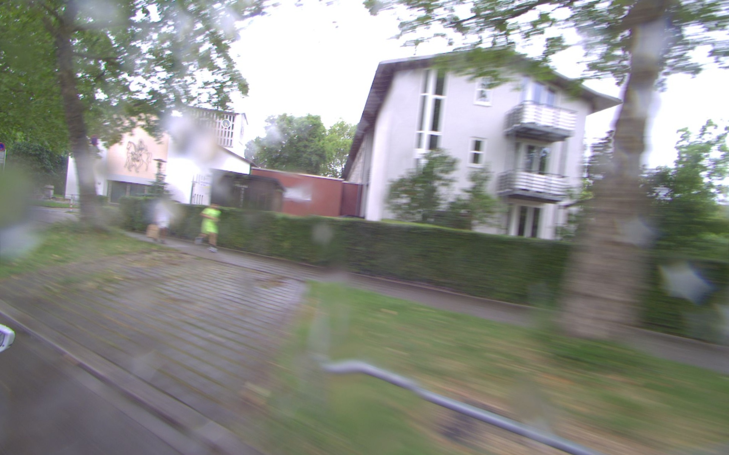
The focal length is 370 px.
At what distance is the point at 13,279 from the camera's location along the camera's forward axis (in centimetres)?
626

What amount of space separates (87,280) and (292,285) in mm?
3687

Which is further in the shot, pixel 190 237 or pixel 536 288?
pixel 190 237

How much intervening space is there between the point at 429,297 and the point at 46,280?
23.3ft

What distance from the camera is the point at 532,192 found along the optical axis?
18134 mm

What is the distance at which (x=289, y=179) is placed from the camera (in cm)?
2622

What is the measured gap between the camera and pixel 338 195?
2662 cm

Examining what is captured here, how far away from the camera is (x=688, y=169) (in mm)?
7787

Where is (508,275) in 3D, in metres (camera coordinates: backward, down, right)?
(-8.48, 0.81, 3.22)

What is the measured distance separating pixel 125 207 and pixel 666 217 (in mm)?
20019

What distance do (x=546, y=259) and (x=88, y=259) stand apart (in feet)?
34.0

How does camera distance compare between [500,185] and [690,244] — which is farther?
[500,185]

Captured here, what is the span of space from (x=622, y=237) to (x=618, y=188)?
0.54 m

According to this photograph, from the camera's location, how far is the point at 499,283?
866 cm

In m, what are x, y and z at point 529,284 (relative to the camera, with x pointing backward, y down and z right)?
(-8.21, 0.99, 3.57)

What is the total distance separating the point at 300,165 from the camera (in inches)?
1892

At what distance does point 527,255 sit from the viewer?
825 cm

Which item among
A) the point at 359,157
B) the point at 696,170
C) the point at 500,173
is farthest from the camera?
the point at 359,157

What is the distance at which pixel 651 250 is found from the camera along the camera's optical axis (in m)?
8.41

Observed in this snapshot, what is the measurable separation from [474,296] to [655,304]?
3409mm

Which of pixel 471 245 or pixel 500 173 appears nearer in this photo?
pixel 471 245

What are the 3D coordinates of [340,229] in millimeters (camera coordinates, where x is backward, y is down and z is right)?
(-10854, -225, -735)

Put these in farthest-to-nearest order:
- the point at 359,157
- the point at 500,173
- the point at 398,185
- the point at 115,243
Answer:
the point at 359,157, the point at 500,173, the point at 398,185, the point at 115,243
